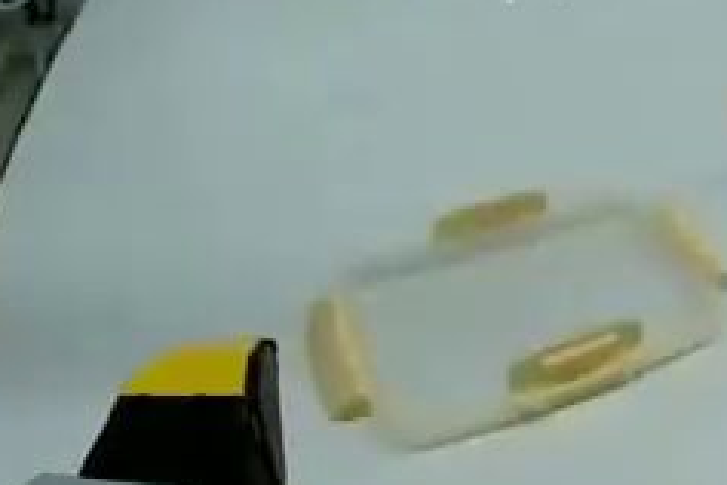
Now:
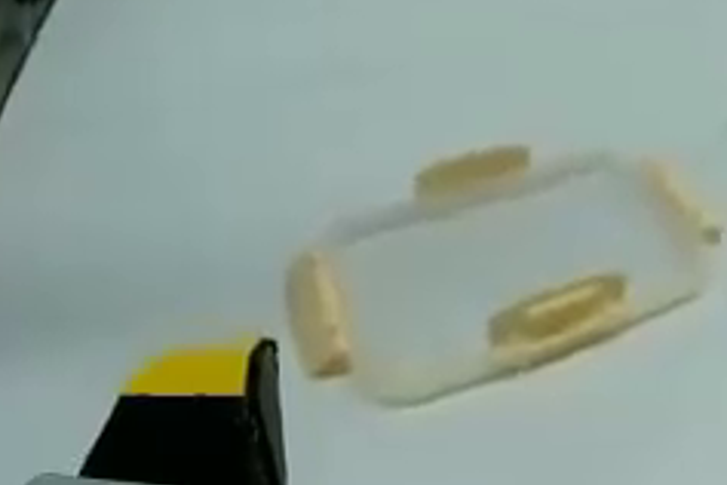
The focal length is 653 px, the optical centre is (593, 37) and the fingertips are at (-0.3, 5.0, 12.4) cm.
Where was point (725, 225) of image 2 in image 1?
out of view
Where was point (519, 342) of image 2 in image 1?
[537, 388]
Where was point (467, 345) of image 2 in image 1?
[485, 391]
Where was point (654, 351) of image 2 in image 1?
[669, 398]
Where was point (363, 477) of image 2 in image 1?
out of view
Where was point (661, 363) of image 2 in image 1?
[675, 411]
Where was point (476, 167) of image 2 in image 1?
[494, 213]
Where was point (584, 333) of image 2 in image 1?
[600, 379]
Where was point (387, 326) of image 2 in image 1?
[406, 371]
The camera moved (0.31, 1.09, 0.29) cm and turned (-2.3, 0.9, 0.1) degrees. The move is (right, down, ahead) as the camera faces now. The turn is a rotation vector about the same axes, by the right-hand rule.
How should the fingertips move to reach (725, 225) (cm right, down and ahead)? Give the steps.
Same point in image 1: out of view, so can't triangulate
Depth ≈ 32.6 cm
Right of the camera ≈ 6.9 cm
Down from the camera ≈ 9.8 cm
From the fingertips = (right, down, depth) - fingertips = (6.9, 9.8, 32.6) - (-0.3, 5.0, 12.4) = (7.2, 4.8, 20.2) cm
Would closing now pinch that exact spot? no
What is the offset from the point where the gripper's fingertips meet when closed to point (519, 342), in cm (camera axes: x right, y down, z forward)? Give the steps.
Same point in image 1: (537, 388)
Lens distortion: too large to triangulate
Depth ≈ 23.9 cm
Right of the camera ≈ -2.9 cm
Down from the camera ≈ 12.1 cm
From the fingertips = (right, down, depth) - fingertips = (-2.9, 12.1, 23.9) - (-0.3, 5.0, 12.4) = (-2.6, 7.1, 11.5) cm
Would closing now pinch that exact spot? no
